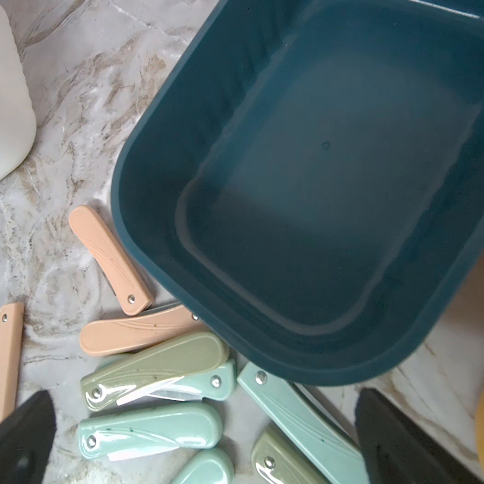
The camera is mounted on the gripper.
1. Would a gripper entering from the left border of the photo reach the dark teal tub at (340, 136) sooner than one entering from the right border?
no
2. To find the sage green knife at (196, 353) in the image after spotting the mint knife at (325, 445), should I look left or right?
left
3. If the wrist rolled 180 degrees so the camera is upside down, would the mint knife at (325, 445) show up to the left or right of the sage green knife at (196, 353)?
left
4. Reading the picture upward from its lower edge, which comes last, the mint knife at (325, 445) or the sage green knife at (196, 353)?
the sage green knife
5. Suppose the image is rotated 180 degrees. Which of the mint knife at (325, 445) or the sage green knife at (196, 353) would end up nearer the bottom edge?
the sage green knife
